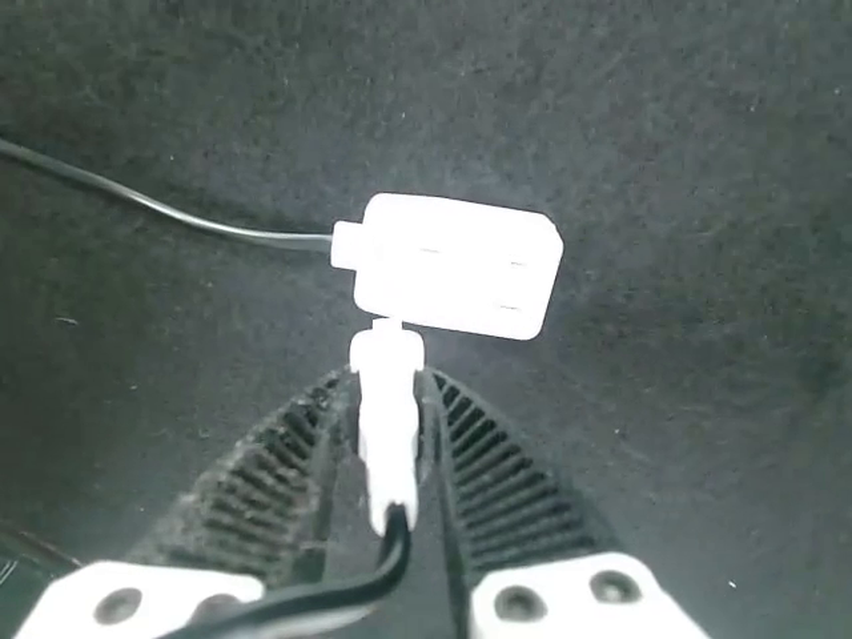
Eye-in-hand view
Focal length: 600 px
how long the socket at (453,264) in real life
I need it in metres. about 0.058 m
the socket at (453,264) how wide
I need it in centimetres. about 3.3 cm
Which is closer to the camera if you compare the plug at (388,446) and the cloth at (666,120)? the plug
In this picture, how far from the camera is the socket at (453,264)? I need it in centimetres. about 14.8 cm
